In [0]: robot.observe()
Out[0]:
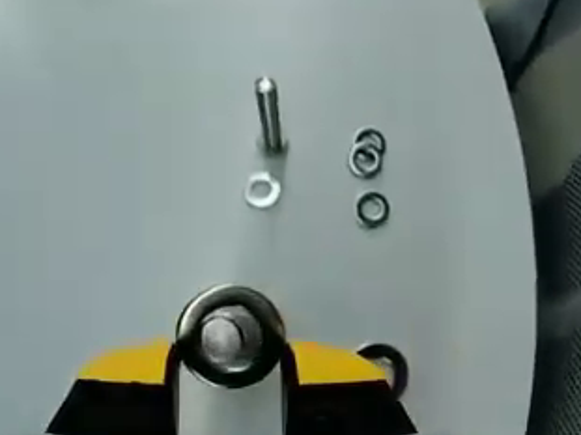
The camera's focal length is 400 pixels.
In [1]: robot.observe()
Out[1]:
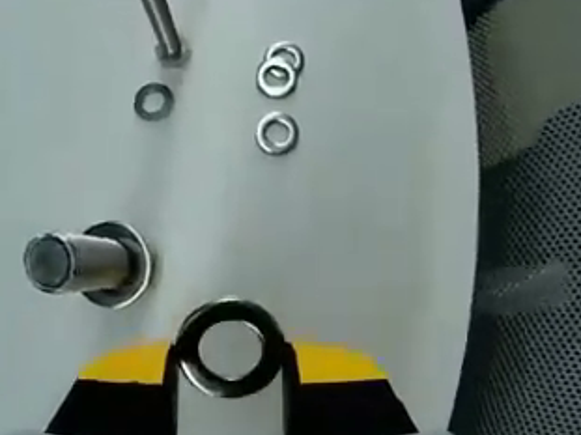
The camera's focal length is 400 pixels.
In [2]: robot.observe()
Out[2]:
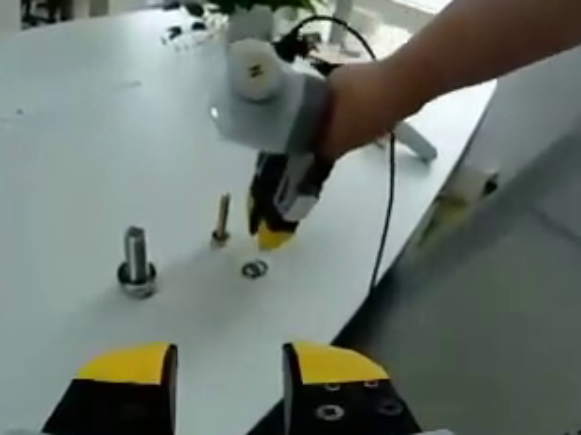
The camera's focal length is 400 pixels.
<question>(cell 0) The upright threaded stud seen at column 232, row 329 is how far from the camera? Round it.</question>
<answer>~5 inches.</answer>
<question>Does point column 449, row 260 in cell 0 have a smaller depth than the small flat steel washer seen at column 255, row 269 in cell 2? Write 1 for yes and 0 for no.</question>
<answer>1</answer>
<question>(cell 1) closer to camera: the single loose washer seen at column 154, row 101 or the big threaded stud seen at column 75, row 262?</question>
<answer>The big threaded stud.</answer>
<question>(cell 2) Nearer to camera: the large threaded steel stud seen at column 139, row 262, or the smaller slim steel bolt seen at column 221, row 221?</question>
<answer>The large threaded steel stud.</answer>
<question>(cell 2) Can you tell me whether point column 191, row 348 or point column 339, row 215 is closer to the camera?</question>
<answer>Point column 191, row 348.</answer>
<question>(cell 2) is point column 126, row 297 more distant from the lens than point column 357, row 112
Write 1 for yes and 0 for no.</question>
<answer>1</answer>
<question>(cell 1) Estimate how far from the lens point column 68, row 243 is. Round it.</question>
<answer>~4 inches.</answer>
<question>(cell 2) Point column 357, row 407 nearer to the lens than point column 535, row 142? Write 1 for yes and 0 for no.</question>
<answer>1</answer>
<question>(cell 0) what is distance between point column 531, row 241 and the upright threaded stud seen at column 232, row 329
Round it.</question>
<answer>~7 inches.</answer>
